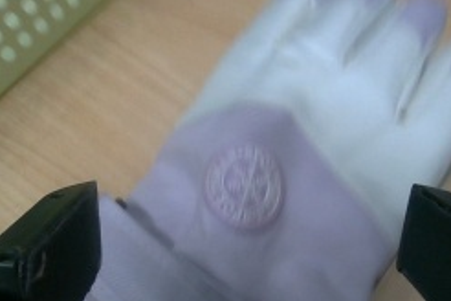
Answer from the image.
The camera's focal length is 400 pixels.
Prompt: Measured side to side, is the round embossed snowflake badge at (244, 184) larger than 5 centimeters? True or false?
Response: False

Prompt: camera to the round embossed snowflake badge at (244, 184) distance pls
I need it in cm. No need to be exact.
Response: 13 centimeters

